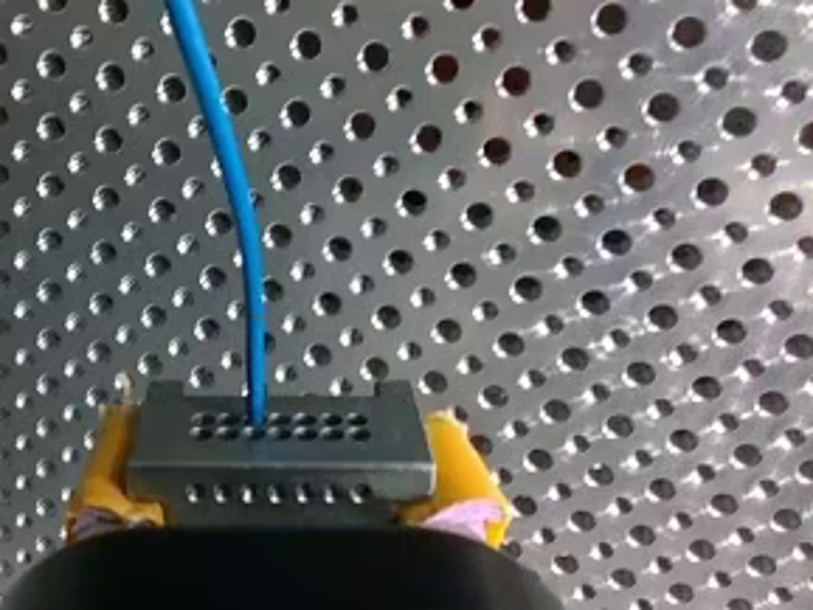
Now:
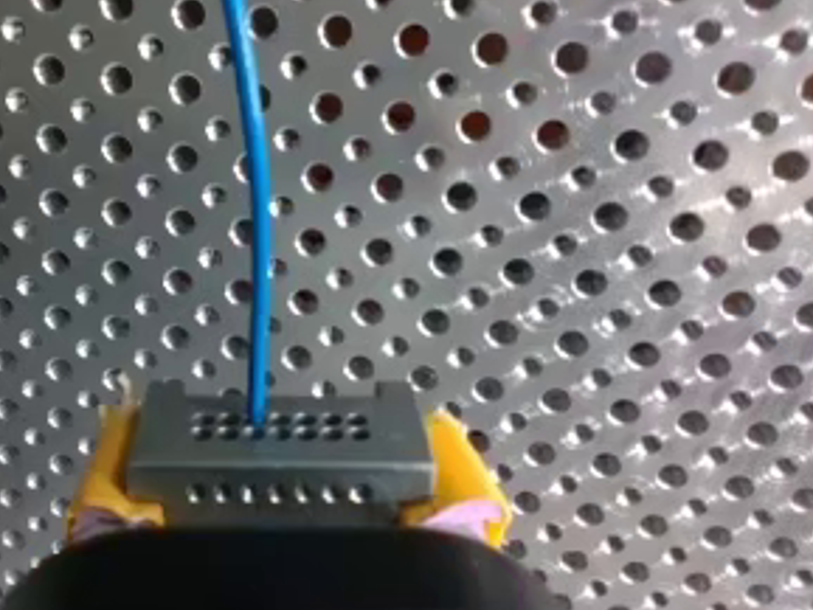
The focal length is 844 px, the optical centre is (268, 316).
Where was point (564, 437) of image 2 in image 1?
[570, 446]
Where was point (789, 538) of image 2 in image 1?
[768, 556]
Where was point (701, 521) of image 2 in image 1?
[691, 529]
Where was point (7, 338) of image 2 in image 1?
[85, 333]
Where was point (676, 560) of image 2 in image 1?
[668, 564]
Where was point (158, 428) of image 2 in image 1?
on the gripper
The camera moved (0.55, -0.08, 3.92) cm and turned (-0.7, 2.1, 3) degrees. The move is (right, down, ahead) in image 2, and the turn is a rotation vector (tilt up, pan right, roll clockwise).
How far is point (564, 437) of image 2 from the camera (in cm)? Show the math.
In image 1: (570, 446)
Lens distortion: small
Corrected for the turn = (570, 446) rotated by (0.7, -2.1, -3) degrees = (541, 419)
Parallax in x = 541 - 564 = -23 px
Pixels from centre = 541 - 268 = 273 px
Depth = (focal length * move right - pixels from centre * move ahead) / parallax = (844 * 0.55 - 273 * 3.92) / (-23) = (464.2 - 1070.16) / (-23) = -605.96 / (-23) = 26.3 cm
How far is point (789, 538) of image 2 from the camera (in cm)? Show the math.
In image 1: (768, 556)
Lens distortion: small
Corrected for the turn = (768, 556) rotated by (0.7, -2.1, -3) degrees = (737, 515)
Parallax in x = 737 - 789 = -52 px
Pixels from centre = 737 - 268 = 469 px
Depth = (focal length * move right - pixels from centre * move ahead) / parallax = (844 * 0.55 - 469 * 3.92) / (-52) = (464.2 - 1838.48) / (-52) = -1374.28 / (-52) = 26.4 cm
